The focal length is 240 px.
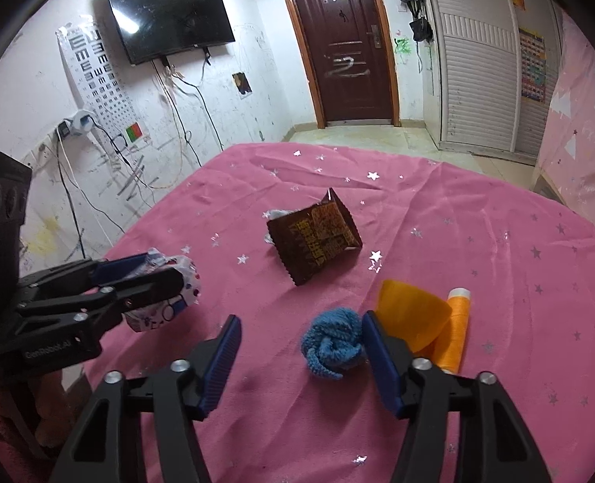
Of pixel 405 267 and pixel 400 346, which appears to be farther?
pixel 405 267

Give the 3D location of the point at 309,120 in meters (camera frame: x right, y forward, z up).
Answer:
(0.134, 2.481, 1.374)

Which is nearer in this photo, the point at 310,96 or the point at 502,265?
the point at 502,265

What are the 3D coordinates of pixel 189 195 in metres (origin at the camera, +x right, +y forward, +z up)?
(-0.149, 0.306, 0.066)

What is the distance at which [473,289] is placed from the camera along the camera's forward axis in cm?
12.6

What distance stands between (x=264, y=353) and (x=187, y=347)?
0.058 metres

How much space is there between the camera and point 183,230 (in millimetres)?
245

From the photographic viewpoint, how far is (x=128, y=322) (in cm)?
11.6

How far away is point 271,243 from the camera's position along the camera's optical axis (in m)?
0.197

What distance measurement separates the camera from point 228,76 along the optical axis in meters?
1.360

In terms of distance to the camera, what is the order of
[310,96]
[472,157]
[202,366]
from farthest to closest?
[310,96] > [472,157] > [202,366]

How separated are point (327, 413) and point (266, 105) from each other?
2299 mm

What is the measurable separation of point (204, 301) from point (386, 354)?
5.39 inches

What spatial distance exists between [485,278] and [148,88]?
4.295ft

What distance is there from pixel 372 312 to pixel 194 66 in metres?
1.560

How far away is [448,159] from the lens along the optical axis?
1597mm

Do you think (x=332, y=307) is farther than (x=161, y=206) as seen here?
No

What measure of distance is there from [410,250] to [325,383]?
4.28 inches

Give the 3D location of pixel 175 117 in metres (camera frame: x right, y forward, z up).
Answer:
(-0.624, 1.011, 0.651)

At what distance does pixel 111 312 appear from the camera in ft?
0.284

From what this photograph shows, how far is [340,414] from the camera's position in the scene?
0.096 metres

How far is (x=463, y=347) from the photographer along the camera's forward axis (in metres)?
0.103

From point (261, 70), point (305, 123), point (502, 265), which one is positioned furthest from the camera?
point (305, 123)
